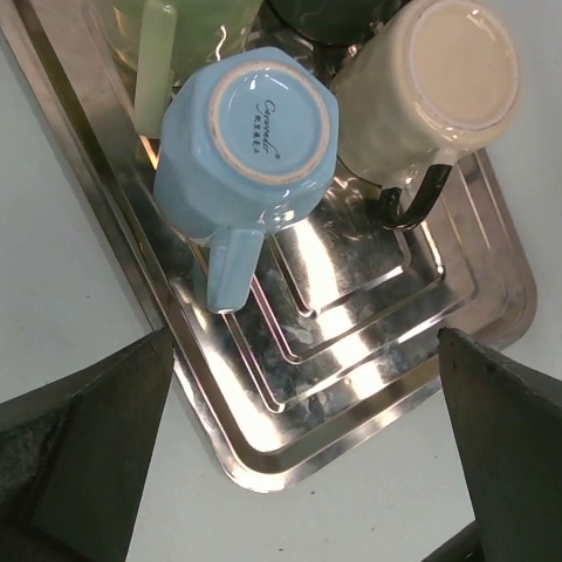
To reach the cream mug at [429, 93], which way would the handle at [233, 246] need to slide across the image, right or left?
right
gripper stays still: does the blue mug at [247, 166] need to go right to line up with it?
yes
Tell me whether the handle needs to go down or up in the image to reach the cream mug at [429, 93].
up
